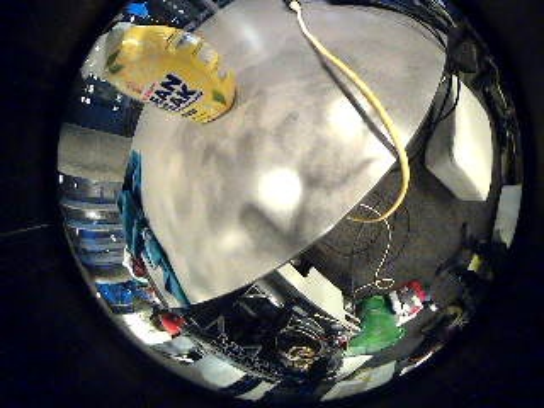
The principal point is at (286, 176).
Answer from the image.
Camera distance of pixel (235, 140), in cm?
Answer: 11.9 cm.
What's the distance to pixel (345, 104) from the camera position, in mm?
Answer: 89 mm.
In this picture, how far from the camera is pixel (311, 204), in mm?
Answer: 92 mm.
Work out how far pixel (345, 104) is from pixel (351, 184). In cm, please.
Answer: 6.3 cm.
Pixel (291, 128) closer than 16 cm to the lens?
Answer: Yes.
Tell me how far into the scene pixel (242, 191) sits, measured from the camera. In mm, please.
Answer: 112 mm.
